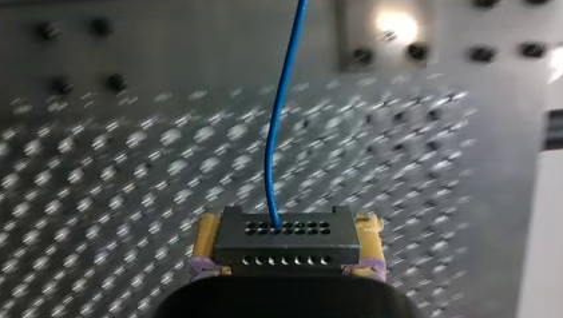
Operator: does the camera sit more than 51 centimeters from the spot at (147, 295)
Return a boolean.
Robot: False
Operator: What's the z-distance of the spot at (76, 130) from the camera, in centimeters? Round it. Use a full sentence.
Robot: Measured from the camera, the spot at (76, 130) is 24 centimeters away.
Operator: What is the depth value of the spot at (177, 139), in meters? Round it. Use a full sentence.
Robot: The spot at (177, 139) sits 0.24 meters from the camera.
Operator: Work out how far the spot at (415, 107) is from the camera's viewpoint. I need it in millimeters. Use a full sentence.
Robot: The estimated depth of the spot at (415, 107) from the camera is 243 millimeters.
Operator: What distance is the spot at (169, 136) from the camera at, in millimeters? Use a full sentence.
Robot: From the lens, the spot at (169, 136) is about 241 millimeters away.
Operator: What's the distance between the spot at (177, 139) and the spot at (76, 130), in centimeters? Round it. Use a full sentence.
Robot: The direct distance between the spot at (177, 139) and the spot at (76, 130) works out to 6 centimeters.
